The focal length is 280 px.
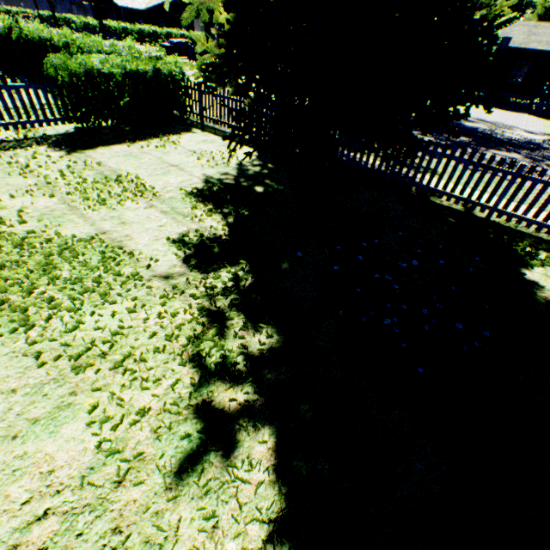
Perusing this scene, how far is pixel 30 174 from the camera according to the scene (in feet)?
19.4

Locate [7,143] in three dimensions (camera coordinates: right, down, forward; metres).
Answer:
(-6.96, -3.43, 7.15)

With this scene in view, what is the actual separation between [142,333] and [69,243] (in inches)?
91.3

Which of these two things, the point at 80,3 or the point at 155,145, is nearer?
the point at 155,145

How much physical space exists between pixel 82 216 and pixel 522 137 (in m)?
20.8

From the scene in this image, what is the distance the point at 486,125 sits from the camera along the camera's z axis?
57.5ft

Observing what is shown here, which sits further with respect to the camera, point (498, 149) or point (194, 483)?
point (498, 149)

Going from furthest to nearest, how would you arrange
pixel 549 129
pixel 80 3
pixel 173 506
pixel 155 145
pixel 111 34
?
pixel 80 3
pixel 111 34
pixel 549 129
pixel 155 145
pixel 173 506

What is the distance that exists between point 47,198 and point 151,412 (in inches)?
198

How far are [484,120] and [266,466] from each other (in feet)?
82.6

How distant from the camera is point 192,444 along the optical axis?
2.38 m

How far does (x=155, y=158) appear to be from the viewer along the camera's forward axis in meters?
7.38

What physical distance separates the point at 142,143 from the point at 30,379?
762cm

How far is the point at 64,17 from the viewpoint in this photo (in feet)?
200

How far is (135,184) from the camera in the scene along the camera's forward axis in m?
6.01

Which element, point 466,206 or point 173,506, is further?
point 466,206

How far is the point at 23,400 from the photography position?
252 centimetres

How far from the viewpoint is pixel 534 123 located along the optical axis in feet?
67.5

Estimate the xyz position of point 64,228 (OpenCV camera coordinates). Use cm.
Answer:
(-352, -78, 458)

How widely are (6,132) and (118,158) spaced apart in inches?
144

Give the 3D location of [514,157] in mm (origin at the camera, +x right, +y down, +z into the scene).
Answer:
(10056, -4929, 11555)

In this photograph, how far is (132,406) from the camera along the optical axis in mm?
2564

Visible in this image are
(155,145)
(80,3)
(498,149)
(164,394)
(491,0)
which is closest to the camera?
(164,394)
